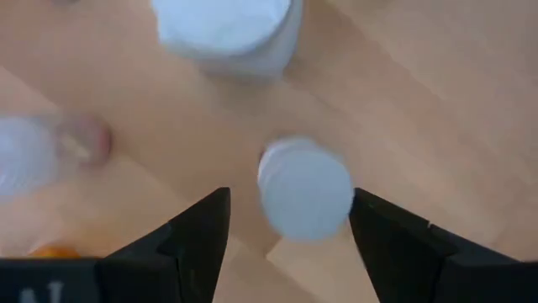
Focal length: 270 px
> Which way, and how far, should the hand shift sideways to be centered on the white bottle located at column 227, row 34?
Left 2.1 cm
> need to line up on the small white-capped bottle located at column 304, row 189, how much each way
Right 0.2 cm, up 1.3 cm
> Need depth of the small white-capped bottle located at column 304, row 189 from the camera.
Roughly 8.9 cm
